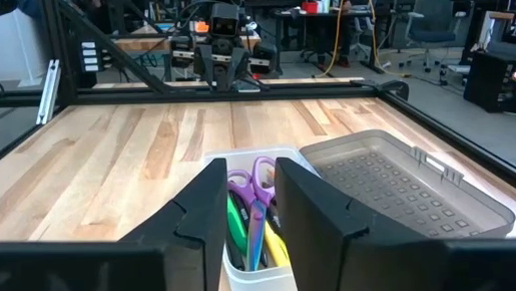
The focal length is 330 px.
In my own camera frame, to point at the box at (252, 277) I have to go down.
Projected onto the approach axis, the distance from the fingertips to the box at (252, 277) comes to 0.126 m.
